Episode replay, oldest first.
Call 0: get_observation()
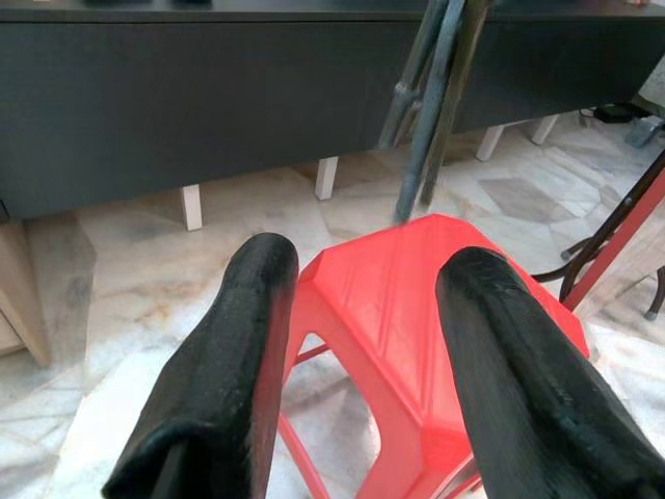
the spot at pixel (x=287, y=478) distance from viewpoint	0.72 metres.
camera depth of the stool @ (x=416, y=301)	0.46 metres.
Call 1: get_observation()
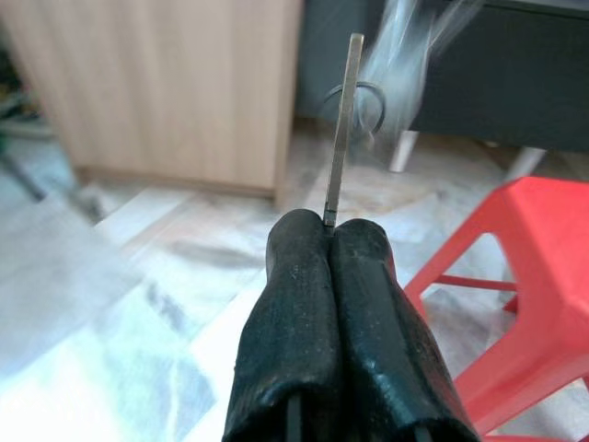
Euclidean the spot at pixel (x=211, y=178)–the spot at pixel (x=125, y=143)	0.22 metres.
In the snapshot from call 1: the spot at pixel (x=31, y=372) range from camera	0.70 metres.
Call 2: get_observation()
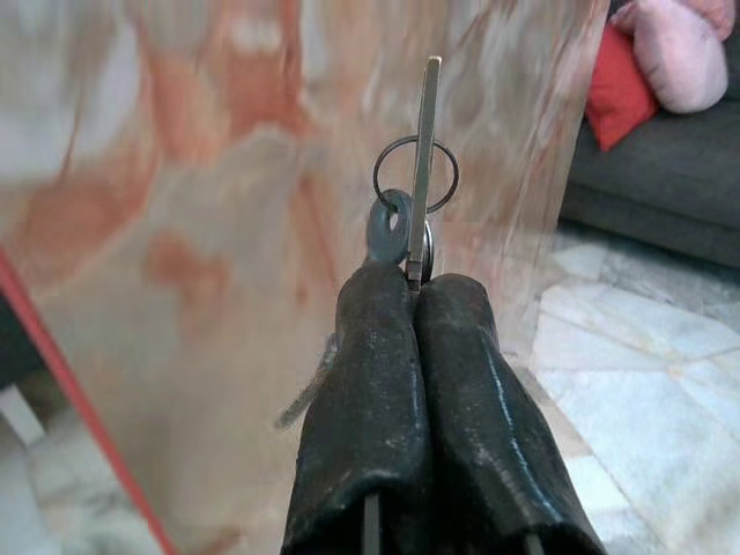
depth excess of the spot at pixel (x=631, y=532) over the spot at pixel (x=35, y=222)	0.69 metres.
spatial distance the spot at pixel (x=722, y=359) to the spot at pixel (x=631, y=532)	0.56 metres.
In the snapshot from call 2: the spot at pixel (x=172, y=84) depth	0.14 metres.
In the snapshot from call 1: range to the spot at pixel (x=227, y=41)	0.71 metres.
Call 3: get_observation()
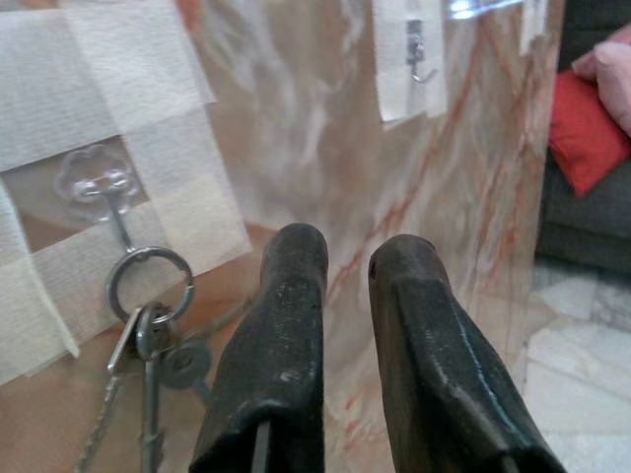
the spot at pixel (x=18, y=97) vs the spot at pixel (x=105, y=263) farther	The spot at pixel (x=105, y=263).
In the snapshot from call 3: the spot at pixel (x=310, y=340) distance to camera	0.06 metres.
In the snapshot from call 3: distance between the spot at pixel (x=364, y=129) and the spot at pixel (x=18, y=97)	0.17 metres.
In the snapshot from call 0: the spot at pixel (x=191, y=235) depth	1.06 metres.
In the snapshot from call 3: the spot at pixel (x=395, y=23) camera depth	0.24 metres.
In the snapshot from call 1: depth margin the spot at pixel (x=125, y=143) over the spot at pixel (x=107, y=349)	0.16 metres.
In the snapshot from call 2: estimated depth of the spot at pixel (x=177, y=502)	0.21 metres.
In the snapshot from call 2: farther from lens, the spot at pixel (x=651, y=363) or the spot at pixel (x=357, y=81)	The spot at pixel (x=651, y=363).
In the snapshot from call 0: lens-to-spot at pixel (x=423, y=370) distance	0.40 metres.
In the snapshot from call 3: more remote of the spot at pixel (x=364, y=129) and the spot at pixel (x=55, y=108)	The spot at pixel (x=364, y=129).
